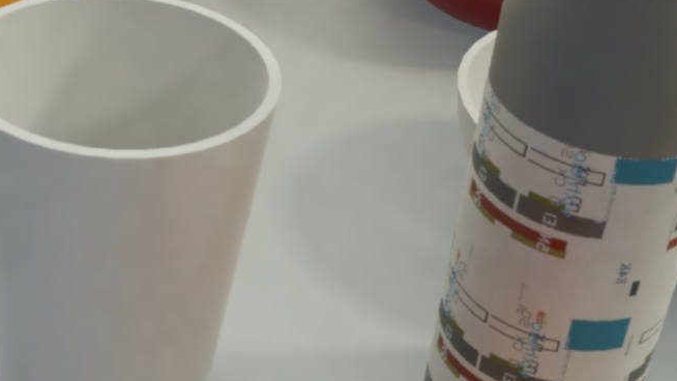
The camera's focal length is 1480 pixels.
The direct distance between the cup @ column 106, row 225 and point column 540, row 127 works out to 10.5 centimeters.
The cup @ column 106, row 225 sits 33.8 centimeters from the camera.
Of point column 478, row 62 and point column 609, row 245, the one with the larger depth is point column 478, row 62.
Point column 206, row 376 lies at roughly 40.0 centimeters from the camera.
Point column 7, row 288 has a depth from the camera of 36.2 centimeters.
